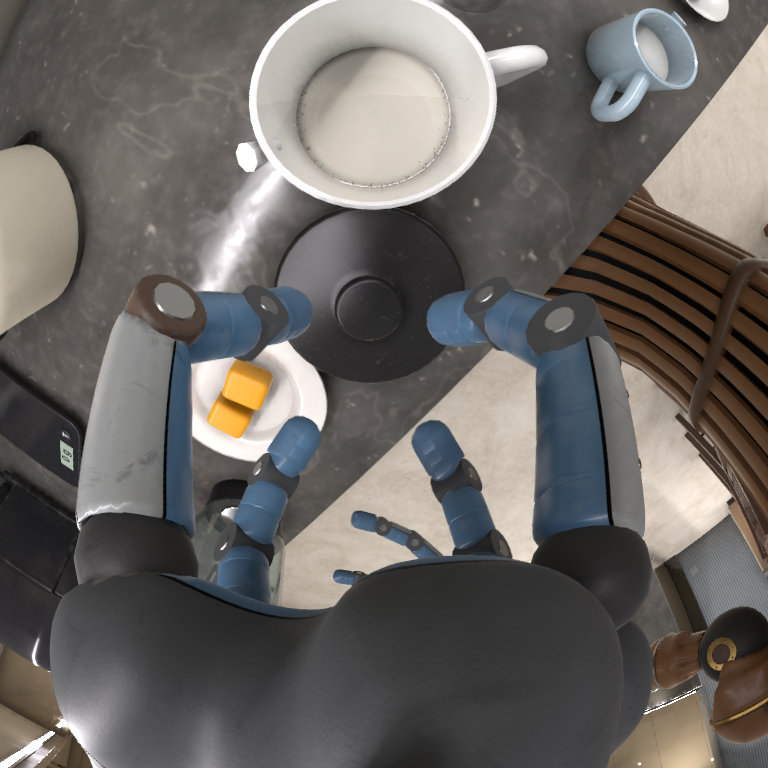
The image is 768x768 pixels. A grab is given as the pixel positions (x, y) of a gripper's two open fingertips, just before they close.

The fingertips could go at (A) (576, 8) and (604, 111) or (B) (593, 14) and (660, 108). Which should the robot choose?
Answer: B

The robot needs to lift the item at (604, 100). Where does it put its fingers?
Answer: [[595, 13], [654, 108]]

